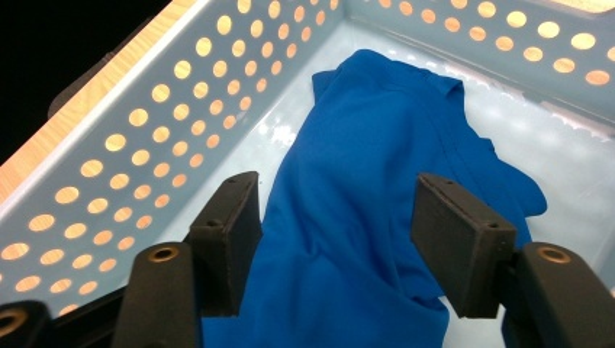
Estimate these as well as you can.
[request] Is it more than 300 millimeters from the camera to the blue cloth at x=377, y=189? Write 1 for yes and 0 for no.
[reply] 0
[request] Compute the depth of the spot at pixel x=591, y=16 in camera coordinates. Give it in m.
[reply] 0.135 meters from the camera.
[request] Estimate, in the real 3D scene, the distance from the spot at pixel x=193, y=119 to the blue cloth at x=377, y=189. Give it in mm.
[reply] Best guess: 104 millimeters.
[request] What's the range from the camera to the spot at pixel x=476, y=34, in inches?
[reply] Its depth is about 6.9 inches.
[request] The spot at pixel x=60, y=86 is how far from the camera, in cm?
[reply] Its depth is about 104.7 centimeters.
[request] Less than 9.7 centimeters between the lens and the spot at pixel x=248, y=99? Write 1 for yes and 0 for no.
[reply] 0
